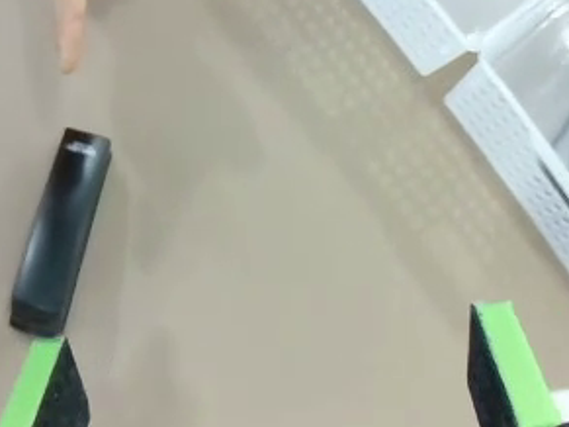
depth from camera for the spot at [392, 163]
Give it in centimeters. Round it.
49
Going by depth from the camera, is the spot at [108, 294] the nearer one relative to the spot at [302, 83]?
yes
If you stretched a string from the beige desk at [276, 167] straight to the spot at [347, 136], how long would it be? Give it in centimeters. Round it.
6
Distance of the spot at [151, 281] from the lens? Give it in centimeters. Round it.
42
Give the depth of the beige desk at [276, 167] relative to the camera. Give it in centimeters. Round it.
46
Tell me the distance from the viewpoint to the spot at [347, 61]. Give it in centimeters. Round it.
50
Range to the spot at [347, 136]? Give it in centimeters. Round it.
49
